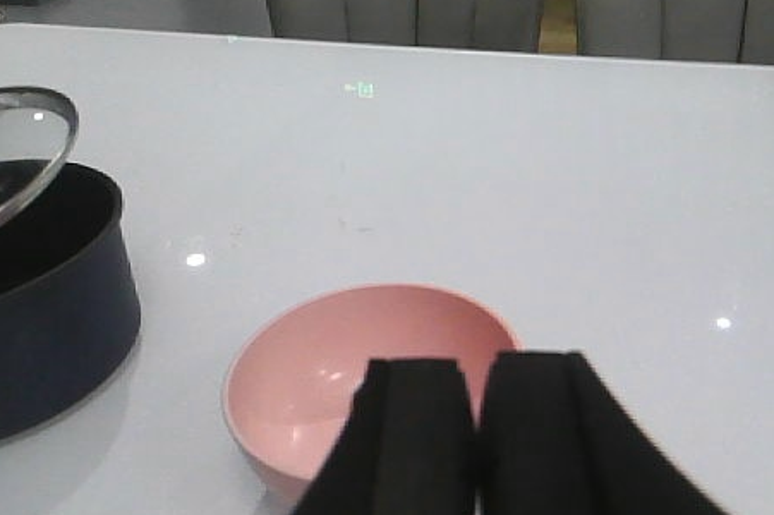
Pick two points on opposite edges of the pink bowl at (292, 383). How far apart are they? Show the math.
Actual span ≈ 13.1 cm
Edges: (232, 433), (488, 309)
Apparent span = sqrt((488 - 232)^2 + (433 - 309)^2) = 284 px
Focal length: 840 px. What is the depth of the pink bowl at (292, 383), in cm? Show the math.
Depth = focal length * actual span / apparent span = 840 * 13.1 / 284 = 38.7 cm
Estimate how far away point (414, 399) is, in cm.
9.7
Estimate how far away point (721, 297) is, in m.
0.520
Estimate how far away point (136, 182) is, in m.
0.684
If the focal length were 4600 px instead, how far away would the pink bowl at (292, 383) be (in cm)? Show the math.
Depth = focal length * actual span / apparent span = 4600 * 13.1 / 284 = 212.2 cm
